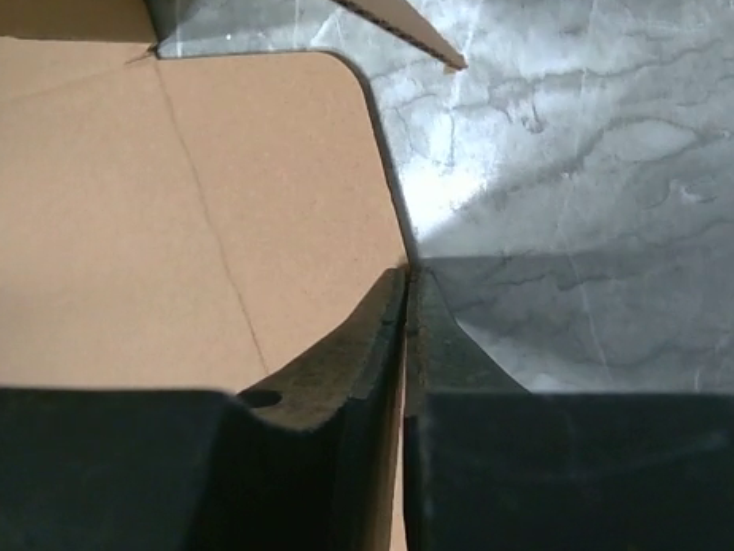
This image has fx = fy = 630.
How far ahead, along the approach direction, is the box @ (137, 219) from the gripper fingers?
1.2 inches
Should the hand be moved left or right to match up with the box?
left
